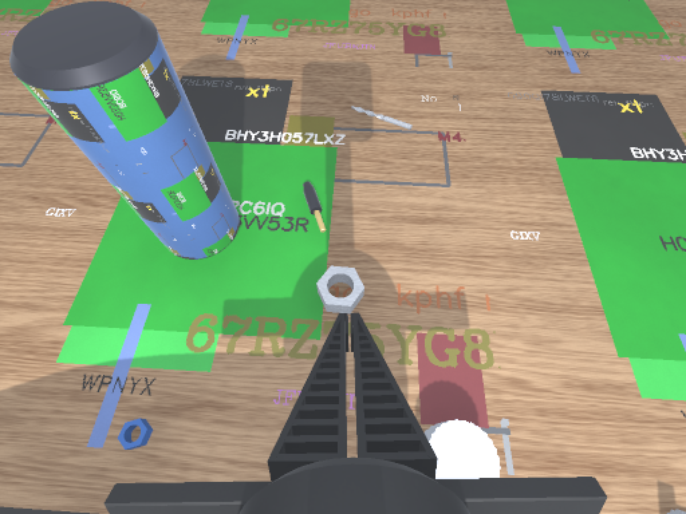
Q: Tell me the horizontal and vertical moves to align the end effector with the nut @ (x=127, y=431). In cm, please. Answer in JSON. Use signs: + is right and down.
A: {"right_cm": -11.6, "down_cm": 5.8}
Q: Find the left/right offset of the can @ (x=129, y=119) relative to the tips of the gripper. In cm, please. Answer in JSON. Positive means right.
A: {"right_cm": -8.7}
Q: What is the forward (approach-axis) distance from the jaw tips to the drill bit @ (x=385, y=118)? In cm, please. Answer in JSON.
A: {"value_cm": 18.0}
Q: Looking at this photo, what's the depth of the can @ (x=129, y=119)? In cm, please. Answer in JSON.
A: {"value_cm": 13.8}
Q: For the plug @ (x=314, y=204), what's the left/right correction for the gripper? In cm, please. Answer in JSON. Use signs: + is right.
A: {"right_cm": -2.4}
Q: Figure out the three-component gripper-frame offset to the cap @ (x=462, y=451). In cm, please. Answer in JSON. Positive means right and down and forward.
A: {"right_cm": 5.2, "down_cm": 4.7, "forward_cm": -3.5}
